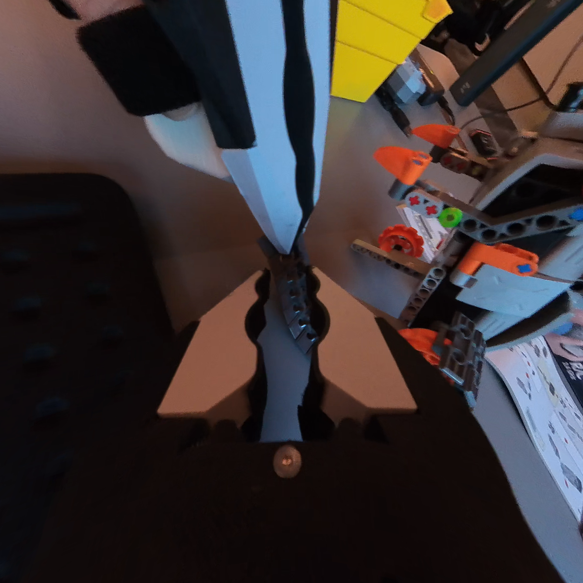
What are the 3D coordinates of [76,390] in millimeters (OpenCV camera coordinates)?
(-87, 40, 99)

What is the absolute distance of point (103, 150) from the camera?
153 mm

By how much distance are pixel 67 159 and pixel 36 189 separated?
4.3 cm

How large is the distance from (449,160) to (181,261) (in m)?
0.17

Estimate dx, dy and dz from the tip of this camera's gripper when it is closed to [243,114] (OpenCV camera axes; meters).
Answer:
(-0.012, -0.036, -0.085)

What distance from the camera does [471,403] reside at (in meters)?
0.11

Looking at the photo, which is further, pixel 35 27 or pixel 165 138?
pixel 35 27

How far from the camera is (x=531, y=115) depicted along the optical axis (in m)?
3.74

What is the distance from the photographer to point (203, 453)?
52mm

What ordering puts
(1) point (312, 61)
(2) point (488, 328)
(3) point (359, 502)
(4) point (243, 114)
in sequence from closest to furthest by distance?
(3) point (359, 502)
(4) point (243, 114)
(1) point (312, 61)
(2) point (488, 328)

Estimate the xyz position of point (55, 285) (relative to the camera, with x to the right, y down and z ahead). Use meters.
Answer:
(-0.103, -0.002, 0.107)

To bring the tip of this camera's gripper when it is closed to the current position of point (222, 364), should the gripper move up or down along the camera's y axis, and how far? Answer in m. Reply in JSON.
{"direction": "down", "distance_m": 0.036}

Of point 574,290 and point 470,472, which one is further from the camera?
point 574,290

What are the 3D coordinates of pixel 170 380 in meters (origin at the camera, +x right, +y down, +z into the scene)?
(-0.035, 0.026, 0.071)

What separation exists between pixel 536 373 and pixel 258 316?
359 millimetres

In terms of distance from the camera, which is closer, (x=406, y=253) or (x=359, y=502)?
(x=359, y=502)

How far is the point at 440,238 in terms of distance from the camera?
0.29 metres

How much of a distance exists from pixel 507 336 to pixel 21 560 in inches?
8.55

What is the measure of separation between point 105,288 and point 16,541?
91 millimetres

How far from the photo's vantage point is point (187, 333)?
88 mm

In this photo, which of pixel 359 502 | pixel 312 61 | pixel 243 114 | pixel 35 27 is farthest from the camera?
pixel 35 27

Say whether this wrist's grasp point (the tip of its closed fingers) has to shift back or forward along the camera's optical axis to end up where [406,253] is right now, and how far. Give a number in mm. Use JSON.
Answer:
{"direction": "forward", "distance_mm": 66}

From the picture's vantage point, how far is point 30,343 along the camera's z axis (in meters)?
0.10

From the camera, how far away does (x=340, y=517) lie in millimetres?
43

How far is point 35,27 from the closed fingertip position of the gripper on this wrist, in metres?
0.23

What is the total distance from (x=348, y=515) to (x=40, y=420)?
116 millimetres

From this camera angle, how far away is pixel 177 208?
163 mm
